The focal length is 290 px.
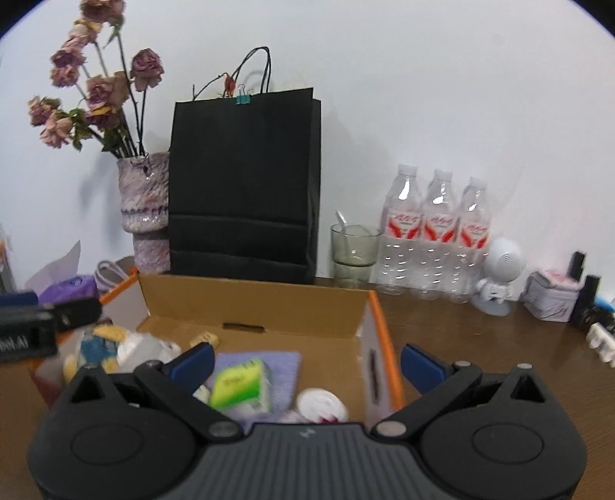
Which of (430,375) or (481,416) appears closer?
(481,416)

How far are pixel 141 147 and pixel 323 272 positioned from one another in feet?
1.392

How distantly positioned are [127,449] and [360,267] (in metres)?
0.457

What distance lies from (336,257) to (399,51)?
400mm

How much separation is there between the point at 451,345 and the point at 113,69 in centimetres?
94.7

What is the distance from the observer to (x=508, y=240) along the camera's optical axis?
42.1 centimetres

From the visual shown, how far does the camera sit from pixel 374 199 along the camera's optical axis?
493mm

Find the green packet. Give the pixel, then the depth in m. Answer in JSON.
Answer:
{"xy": [238, 384], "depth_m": 0.231}

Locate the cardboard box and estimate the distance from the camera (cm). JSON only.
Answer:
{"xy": [254, 304], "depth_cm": 36.5}

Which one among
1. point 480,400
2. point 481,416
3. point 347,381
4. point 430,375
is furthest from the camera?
point 347,381

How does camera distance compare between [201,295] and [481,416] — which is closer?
[481,416]

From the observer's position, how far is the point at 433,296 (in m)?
0.492

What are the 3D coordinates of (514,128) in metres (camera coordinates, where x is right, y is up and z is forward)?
(0.382, 0.277, 0.373)

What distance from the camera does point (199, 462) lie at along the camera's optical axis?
44 mm

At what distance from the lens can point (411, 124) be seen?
0.423 m

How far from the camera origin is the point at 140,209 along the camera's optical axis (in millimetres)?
454

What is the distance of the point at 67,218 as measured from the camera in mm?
678

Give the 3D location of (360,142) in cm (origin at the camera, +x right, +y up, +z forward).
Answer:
(9.0, 23.7, 45.7)

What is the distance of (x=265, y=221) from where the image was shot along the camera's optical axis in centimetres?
42.6
